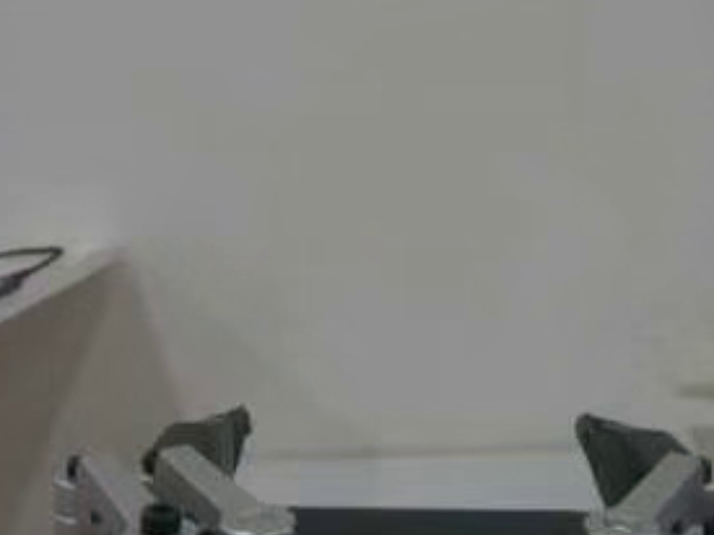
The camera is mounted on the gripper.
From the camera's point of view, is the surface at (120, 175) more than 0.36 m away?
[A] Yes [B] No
A
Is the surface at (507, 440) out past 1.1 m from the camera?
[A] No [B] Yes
A
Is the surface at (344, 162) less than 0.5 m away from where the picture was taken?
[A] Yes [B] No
B
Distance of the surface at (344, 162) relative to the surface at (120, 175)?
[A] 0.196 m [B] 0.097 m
A
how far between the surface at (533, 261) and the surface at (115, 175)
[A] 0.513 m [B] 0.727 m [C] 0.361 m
C
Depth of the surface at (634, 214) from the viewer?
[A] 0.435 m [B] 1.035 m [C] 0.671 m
C
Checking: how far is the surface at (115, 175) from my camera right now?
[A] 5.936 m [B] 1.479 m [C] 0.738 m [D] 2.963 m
C
